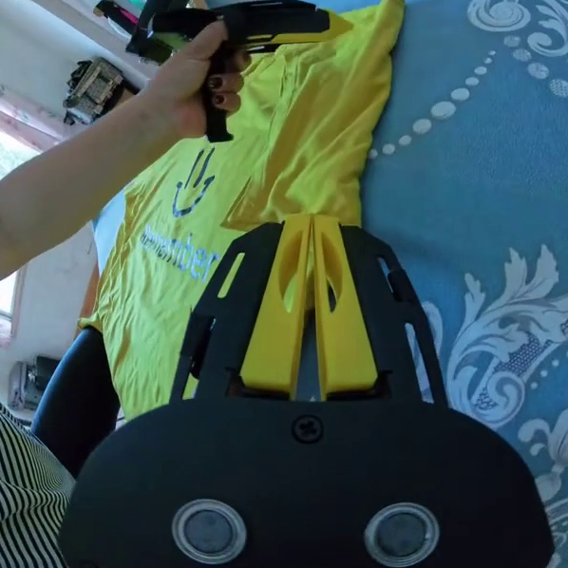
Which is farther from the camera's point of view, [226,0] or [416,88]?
[226,0]

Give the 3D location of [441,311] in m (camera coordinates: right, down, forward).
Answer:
(0.118, 0.025, 0.184)

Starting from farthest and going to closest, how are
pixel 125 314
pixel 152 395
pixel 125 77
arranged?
pixel 125 77, pixel 125 314, pixel 152 395

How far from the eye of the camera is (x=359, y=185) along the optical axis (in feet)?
0.85

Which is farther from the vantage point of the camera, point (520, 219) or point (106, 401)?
point (106, 401)

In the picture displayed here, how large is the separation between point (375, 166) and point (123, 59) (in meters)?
3.28

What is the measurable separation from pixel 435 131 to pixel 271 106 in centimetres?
32.1

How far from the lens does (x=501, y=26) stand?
144 mm

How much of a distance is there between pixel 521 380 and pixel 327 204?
230 mm

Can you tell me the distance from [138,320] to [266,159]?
1.423ft

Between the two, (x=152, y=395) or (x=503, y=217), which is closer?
(x=503, y=217)

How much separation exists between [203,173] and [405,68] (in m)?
0.44

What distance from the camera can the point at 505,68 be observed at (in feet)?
0.49

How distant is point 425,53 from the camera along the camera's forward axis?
220mm

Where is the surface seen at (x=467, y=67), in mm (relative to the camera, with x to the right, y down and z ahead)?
(204, -229, 182)

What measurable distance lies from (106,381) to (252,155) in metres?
0.75

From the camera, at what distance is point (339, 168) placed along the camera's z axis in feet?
0.85

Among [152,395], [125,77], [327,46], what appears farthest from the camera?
[125,77]

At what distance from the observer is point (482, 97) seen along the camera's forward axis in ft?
0.56

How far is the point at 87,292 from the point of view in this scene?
3.64 meters

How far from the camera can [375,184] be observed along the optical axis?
0.805 feet

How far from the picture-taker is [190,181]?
55.5 centimetres

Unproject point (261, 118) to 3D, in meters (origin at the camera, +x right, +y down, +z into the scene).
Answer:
(-0.047, -0.299, 0.424)
